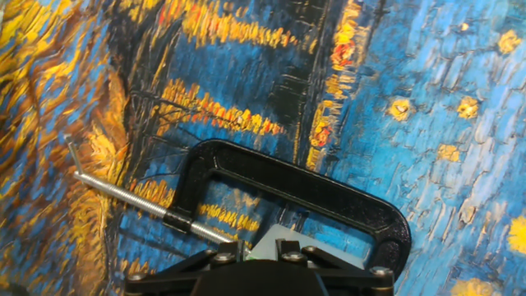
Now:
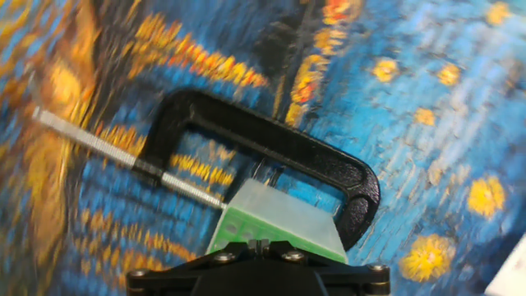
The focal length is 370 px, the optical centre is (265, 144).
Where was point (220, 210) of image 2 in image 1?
hidden
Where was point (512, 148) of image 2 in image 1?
out of view
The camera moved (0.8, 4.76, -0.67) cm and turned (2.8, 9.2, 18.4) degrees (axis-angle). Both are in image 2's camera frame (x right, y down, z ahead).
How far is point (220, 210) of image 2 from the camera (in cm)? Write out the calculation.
Same point in image 1: hidden, so can't triangulate
Estimated depth: about 47.9 cm
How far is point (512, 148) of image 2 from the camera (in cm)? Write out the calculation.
Same point in image 1: out of view, so can't triangulate
Estimated depth: about 46.4 cm
